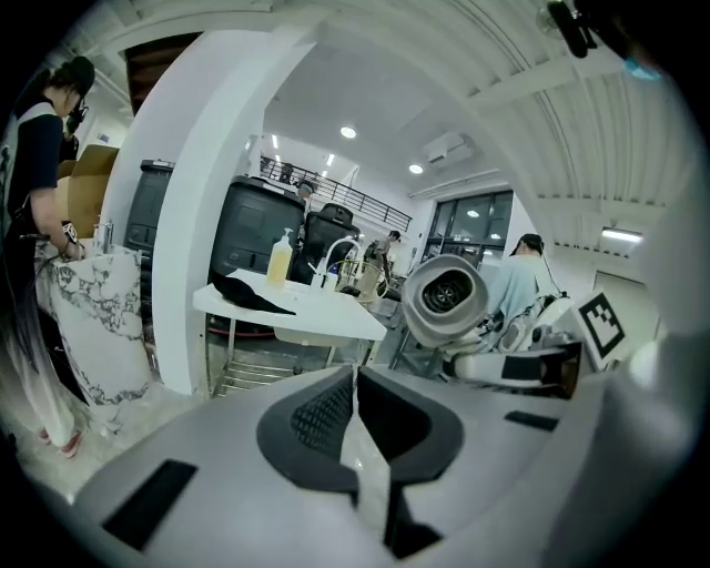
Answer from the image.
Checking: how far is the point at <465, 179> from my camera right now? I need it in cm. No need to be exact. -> 452 cm
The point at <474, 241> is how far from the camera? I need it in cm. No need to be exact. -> 484 cm
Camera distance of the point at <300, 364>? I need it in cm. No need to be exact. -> 90 cm
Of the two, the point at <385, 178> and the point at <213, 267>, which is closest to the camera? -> the point at <213, 267>
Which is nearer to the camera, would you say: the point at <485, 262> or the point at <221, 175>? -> the point at <221, 175>
